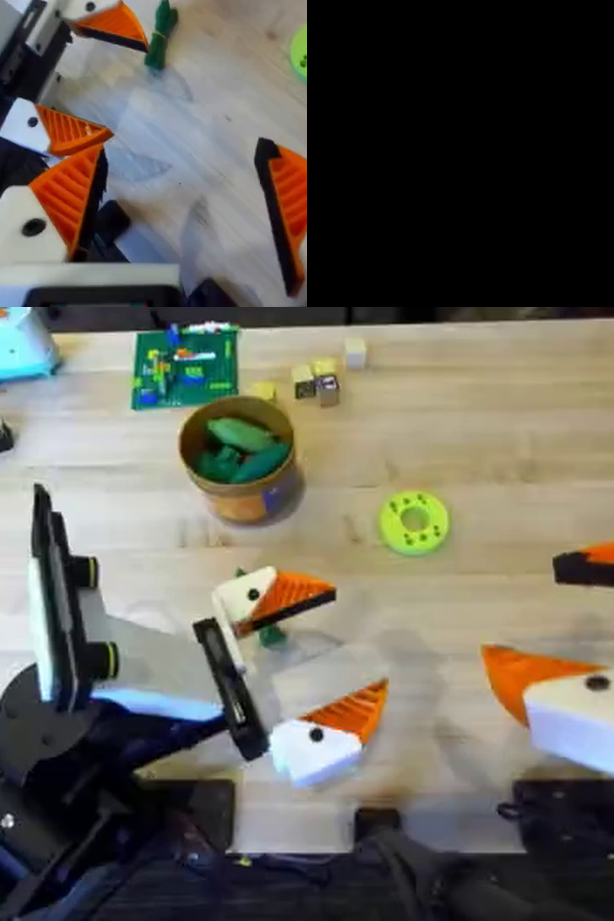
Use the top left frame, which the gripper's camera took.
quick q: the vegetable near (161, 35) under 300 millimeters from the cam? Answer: no
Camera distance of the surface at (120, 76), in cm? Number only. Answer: 53
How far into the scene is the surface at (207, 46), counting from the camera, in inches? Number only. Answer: 19
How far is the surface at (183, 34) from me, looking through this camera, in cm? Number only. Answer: 51
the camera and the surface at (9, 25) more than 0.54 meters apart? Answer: no
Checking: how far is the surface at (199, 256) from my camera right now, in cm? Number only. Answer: 42
